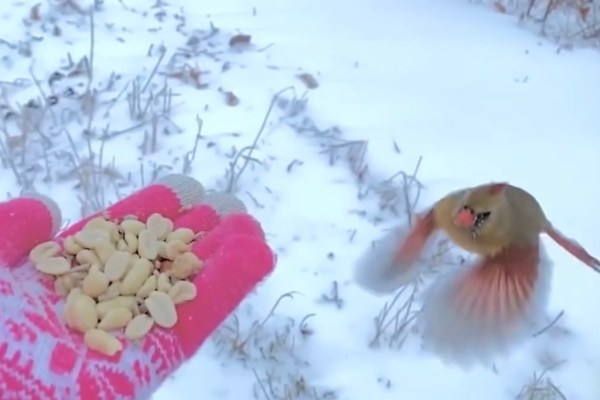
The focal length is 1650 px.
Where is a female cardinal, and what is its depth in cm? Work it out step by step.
Pixel: (482, 285)
Opposite edges: (364, 287), (566, 237)
Span in the image = sqrt((566 - 364)^2 + (287 - 237)^2) = 208 px
Actual span ≈ 17.0 cm
Distance from the camera = focal length * actual span / span in the image = 1650 * 17.0 / 208 = 134.9 cm
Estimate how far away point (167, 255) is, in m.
1.549
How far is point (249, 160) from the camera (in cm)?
200.4
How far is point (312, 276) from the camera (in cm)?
185.4
